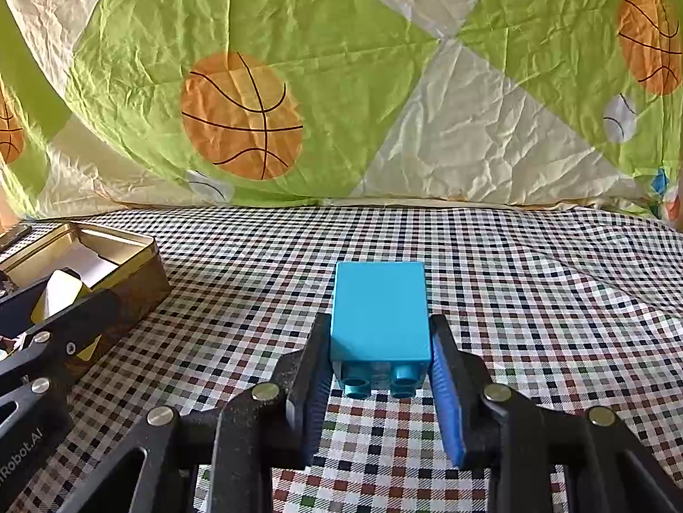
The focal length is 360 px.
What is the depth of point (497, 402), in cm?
7.3
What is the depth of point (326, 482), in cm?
14.3
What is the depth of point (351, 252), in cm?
35.2
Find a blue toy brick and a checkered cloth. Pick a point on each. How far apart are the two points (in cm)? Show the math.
Blue toy brick: at (381, 339), depth ≈ 10.6 cm
Checkered cloth: at (580, 308), depth ≈ 26.2 cm
Gap across the image ≈ 17.4 cm
Depth gap = 26.2 - 10.6 = 15.6 cm
Straight-line distance = sqrt(gap across the image^2 + depth gap^2) = sqrt(17.4^2 + 15.6^2) = 23.4 cm
